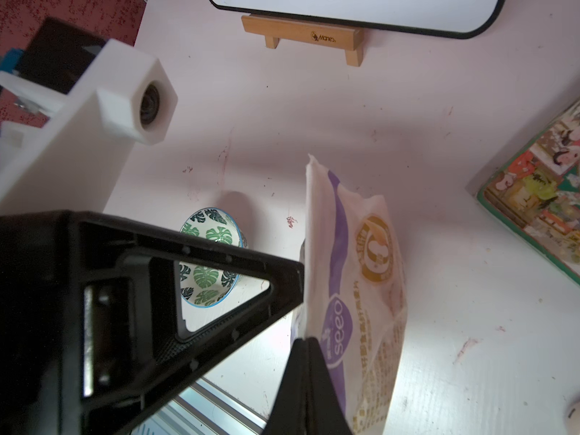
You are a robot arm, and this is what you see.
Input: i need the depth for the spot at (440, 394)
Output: roughly 9 inches
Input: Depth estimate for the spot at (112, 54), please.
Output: roughly 4 inches
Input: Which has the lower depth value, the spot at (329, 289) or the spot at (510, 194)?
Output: the spot at (329, 289)
